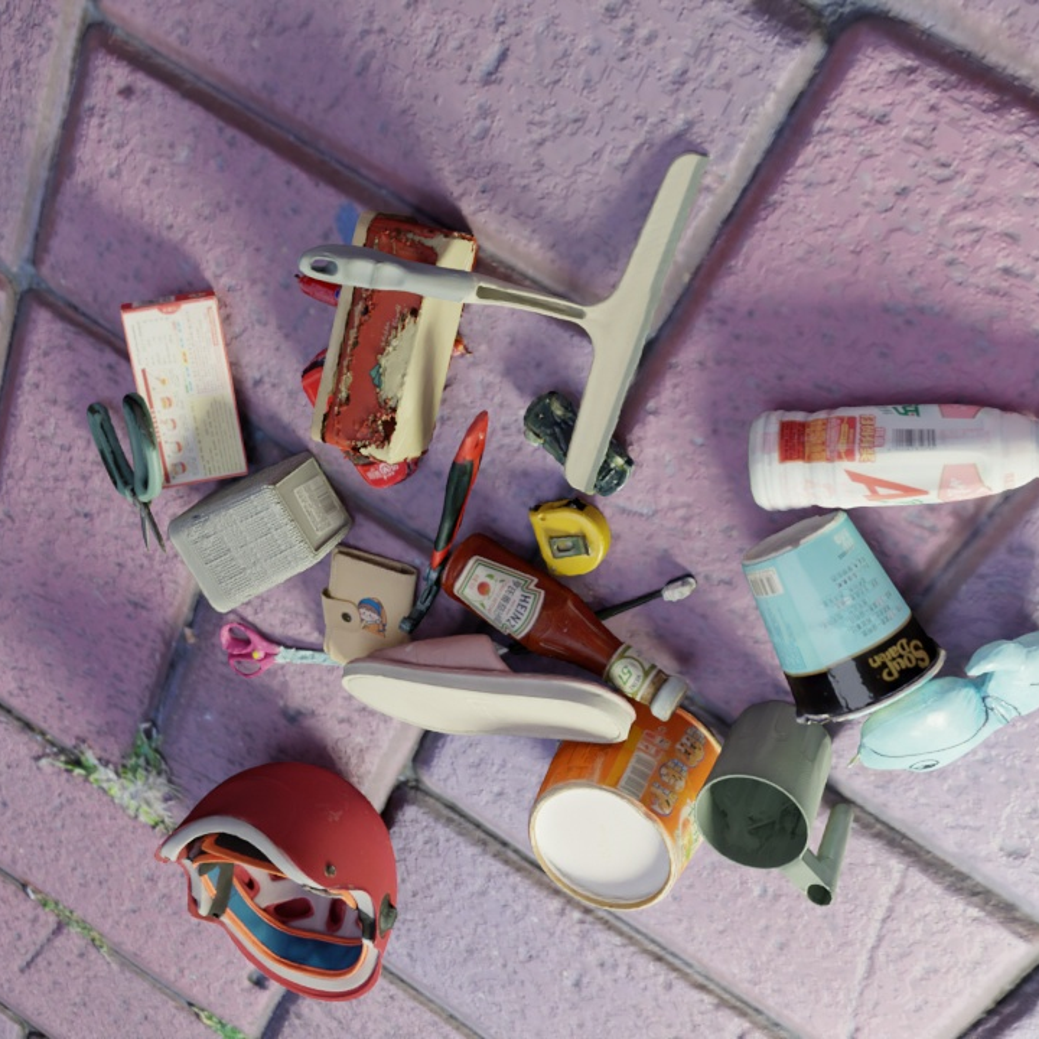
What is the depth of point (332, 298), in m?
0.992
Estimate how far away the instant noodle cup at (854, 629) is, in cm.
90.7
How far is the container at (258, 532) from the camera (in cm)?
110.1
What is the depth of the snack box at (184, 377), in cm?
108.6
